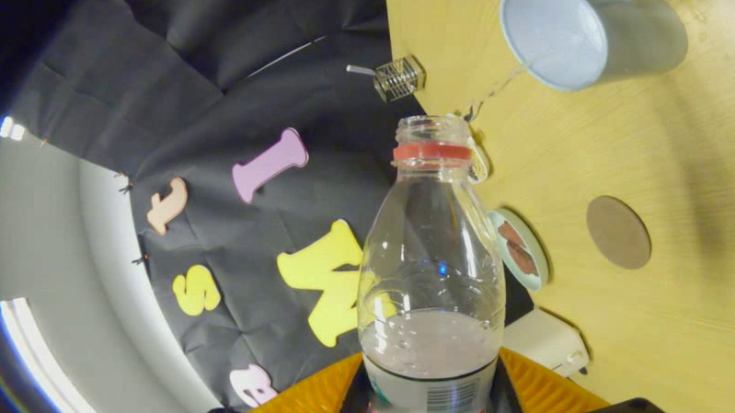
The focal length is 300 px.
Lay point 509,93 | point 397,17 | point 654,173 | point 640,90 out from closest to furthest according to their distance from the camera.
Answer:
point 640,90 < point 654,173 < point 509,93 < point 397,17

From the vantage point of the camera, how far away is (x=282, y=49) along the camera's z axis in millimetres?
922

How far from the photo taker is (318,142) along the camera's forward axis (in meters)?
0.930

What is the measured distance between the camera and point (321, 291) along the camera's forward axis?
0.815 meters

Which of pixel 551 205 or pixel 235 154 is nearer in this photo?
pixel 551 205

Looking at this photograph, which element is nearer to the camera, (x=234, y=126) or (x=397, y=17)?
(x=397, y=17)

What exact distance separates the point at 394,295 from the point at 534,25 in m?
0.179

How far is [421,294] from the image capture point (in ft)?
0.312

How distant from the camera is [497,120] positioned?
1.303 ft

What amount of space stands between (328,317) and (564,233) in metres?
0.669

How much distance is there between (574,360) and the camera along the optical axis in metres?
0.372

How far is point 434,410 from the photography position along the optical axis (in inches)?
3.48

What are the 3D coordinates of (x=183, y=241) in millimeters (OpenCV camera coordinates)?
(-701, 129, 941)

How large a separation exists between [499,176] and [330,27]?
2.963ft

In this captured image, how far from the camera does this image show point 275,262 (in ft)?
2.831

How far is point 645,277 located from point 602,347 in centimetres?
25.5

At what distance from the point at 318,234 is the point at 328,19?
0.865m

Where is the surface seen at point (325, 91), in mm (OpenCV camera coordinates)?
(-167, -467, 977)

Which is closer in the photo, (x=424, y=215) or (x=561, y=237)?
(x=424, y=215)

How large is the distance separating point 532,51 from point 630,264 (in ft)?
0.951

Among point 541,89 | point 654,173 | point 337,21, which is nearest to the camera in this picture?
point 654,173

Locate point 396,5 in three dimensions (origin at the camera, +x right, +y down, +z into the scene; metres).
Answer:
(0.030, -0.468, 0.461)

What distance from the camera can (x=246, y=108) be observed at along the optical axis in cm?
99.1
